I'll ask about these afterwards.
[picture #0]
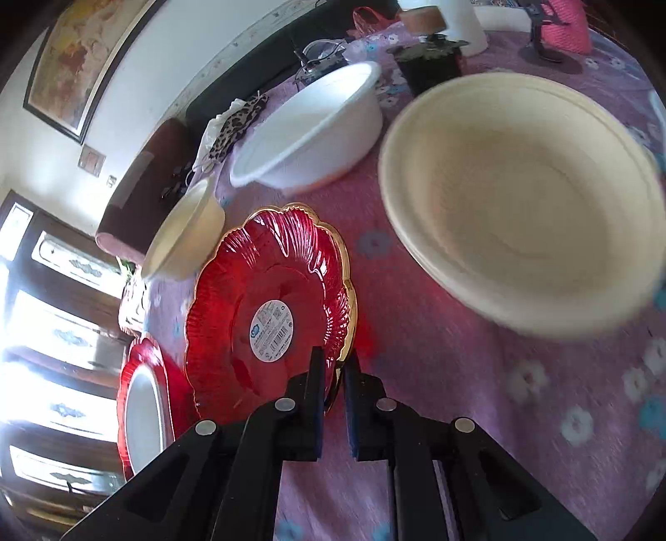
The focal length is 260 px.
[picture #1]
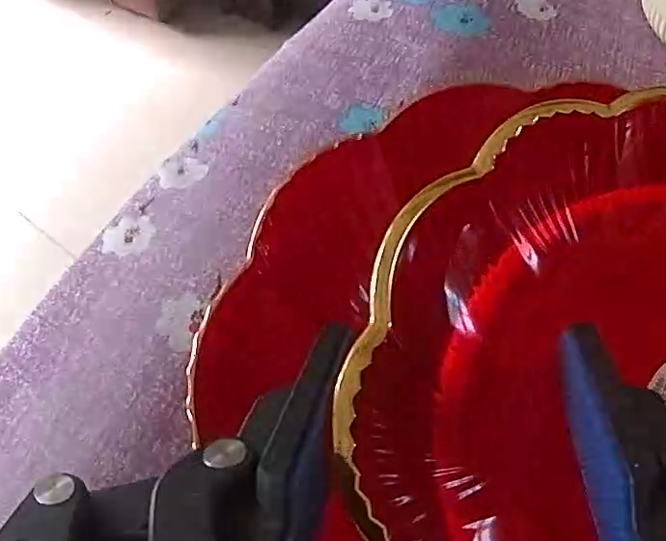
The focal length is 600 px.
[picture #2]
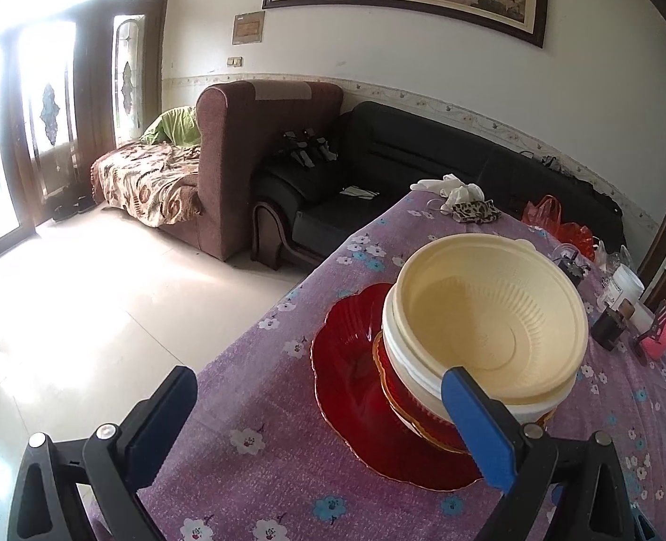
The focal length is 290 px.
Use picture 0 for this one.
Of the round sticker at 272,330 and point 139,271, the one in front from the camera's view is the round sticker at 272,330.
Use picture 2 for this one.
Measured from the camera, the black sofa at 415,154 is 146.3 cm away.
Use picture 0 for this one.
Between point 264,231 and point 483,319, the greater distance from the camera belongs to point 264,231.
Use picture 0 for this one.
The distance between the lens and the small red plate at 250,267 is 18.8 cm.
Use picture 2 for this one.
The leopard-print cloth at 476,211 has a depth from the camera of 58.9 cm.
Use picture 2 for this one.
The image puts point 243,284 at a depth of 141.7 cm.
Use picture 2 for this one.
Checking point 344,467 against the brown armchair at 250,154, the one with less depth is point 344,467.
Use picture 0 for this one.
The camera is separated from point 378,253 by 15.1 cm.
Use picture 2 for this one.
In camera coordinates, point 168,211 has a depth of 140.4 cm.
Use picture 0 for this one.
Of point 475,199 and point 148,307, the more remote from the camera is point 148,307.
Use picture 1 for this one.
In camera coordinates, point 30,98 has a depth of 125.2 cm.
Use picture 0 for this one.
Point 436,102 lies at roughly 10.7 cm from the camera.
